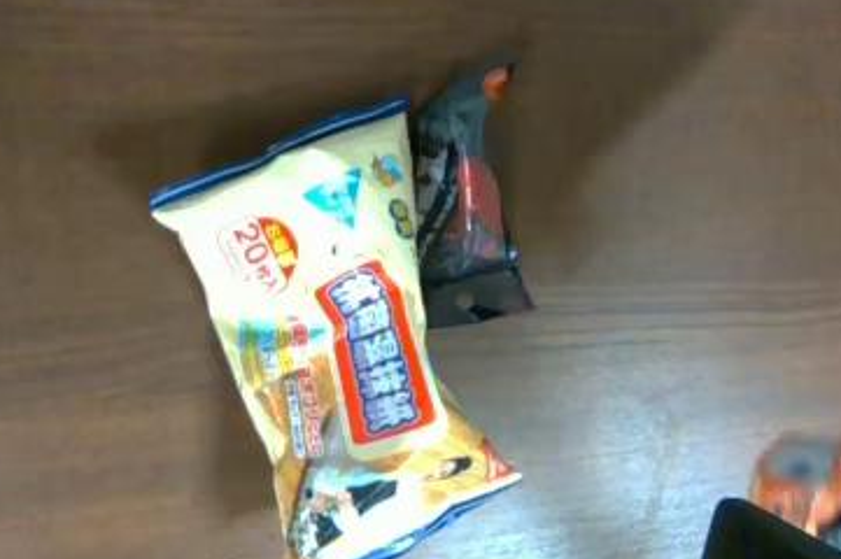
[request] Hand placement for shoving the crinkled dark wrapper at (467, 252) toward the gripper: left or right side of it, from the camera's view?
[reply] right
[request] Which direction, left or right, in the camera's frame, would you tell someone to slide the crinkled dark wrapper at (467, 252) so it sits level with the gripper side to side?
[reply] left
